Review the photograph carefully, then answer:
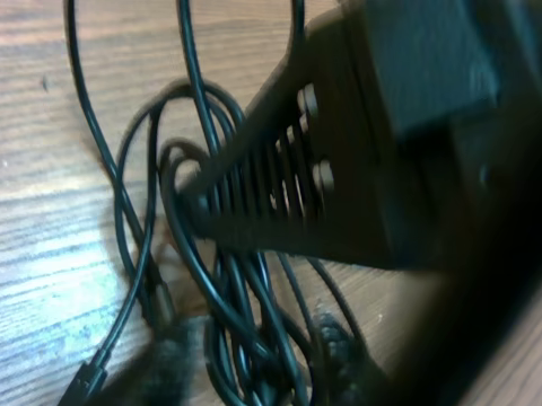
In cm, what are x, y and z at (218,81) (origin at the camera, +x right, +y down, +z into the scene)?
(-3.9, -9.0, 27.1)

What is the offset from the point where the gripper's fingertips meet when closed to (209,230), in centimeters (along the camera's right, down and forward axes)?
(-1.7, -2.4, 3.0)

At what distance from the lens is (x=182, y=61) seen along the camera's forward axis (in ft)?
0.868

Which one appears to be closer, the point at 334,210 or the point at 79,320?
the point at 334,210

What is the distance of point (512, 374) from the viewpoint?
0.274 m

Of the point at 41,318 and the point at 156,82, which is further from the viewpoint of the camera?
the point at 156,82

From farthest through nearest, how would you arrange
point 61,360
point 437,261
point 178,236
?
point 61,360
point 178,236
point 437,261

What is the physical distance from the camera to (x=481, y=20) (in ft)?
0.190

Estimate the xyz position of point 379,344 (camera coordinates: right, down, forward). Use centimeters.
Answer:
(7.0, 9.1, 23.6)

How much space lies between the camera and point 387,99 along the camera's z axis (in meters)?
0.068

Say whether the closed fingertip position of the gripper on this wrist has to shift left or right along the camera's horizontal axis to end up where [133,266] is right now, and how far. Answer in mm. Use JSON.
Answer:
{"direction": "left", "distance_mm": 68}

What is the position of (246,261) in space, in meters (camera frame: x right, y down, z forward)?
(-0.008, 0.020, 0.124)

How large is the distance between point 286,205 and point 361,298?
6.63 inches

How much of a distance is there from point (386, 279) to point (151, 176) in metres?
0.174

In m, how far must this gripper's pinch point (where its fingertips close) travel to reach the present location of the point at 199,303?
0.110

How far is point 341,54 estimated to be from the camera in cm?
8.2

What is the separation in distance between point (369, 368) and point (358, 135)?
0.046 m

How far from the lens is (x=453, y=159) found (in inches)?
2.43

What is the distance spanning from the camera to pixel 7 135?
189 millimetres

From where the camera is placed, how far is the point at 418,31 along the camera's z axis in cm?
6.5

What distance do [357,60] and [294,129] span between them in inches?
1.09

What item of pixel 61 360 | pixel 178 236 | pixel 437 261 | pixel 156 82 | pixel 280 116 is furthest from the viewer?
pixel 156 82

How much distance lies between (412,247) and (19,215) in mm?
185

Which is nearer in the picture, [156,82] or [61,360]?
[61,360]

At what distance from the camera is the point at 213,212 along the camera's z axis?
0.123m

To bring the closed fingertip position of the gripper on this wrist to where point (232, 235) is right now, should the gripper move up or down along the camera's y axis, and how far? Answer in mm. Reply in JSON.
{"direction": "up", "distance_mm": 24}

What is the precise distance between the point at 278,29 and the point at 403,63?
29.5 centimetres
